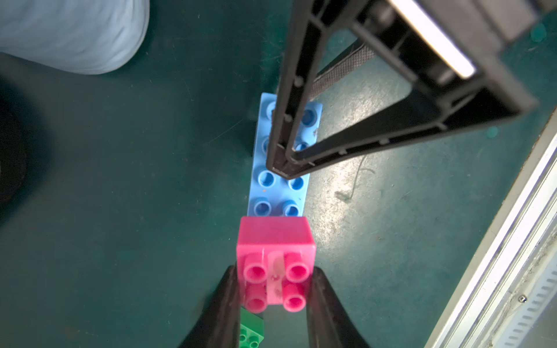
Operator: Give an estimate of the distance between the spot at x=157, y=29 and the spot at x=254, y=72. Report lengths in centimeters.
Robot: 7.6cm
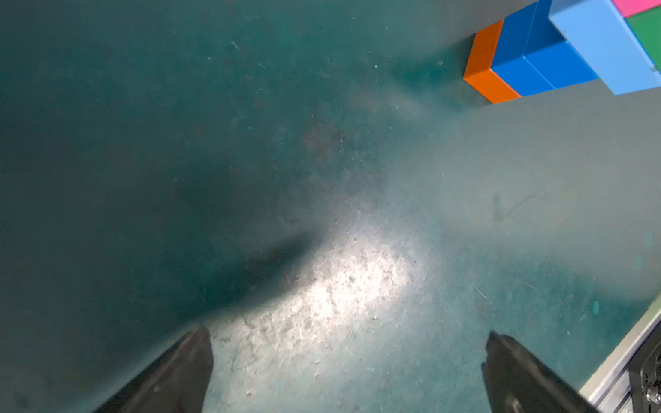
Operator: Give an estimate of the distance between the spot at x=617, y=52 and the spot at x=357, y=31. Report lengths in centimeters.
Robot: 10.5cm
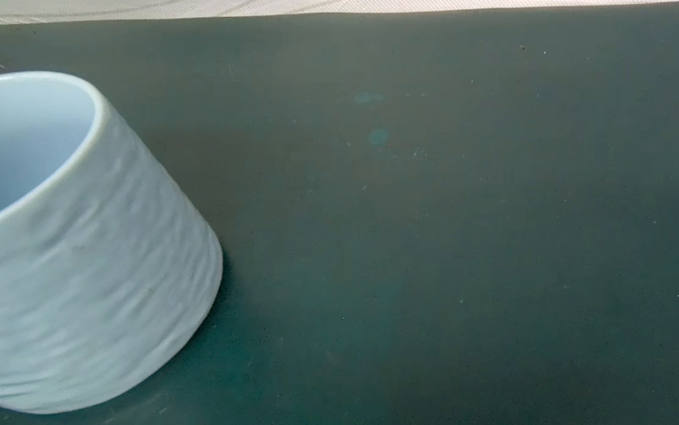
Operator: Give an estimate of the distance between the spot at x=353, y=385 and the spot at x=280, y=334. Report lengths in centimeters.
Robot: 4.4cm
